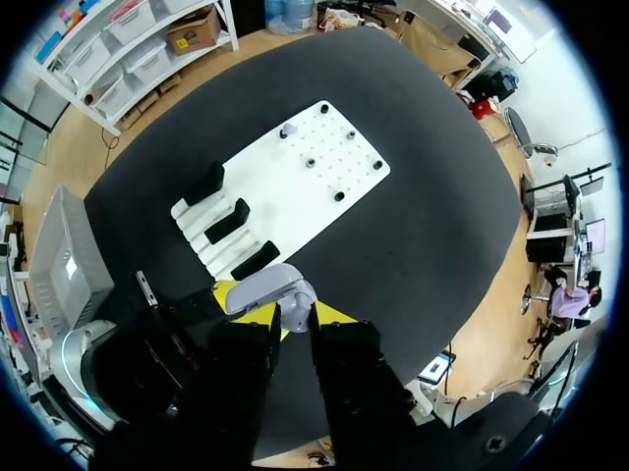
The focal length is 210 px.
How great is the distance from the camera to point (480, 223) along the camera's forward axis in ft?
0.99

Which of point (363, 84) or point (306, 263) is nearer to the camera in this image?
point (306, 263)

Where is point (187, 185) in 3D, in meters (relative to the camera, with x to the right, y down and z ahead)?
(-0.171, -0.064, 0.271)

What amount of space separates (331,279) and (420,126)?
0.32 m

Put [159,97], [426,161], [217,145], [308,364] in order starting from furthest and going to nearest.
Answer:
[159,97], [426,161], [217,145], [308,364]

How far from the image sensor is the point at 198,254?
0.26 m

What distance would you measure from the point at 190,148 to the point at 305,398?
1.447ft

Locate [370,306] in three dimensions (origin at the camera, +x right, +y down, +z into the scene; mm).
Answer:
(97, 112, 274)

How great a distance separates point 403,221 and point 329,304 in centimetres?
16.4

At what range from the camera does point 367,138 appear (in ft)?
0.97

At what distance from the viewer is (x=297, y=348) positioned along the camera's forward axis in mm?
260

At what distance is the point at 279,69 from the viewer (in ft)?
0.98

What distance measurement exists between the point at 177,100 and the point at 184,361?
1.59m

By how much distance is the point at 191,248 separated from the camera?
0.26m

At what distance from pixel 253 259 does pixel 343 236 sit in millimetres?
123

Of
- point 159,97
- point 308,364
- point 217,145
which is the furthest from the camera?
point 159,97

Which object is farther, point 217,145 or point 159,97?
point 159,97

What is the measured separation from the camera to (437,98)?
0.33 metres

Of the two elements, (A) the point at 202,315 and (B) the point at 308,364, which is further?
(B) the point at 308,364

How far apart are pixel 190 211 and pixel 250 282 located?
0.669ft

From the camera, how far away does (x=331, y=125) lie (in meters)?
0.29

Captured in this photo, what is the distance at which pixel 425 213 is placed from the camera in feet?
0.96

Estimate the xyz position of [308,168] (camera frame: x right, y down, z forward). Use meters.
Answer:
(0.008, -0.084, 0.279)
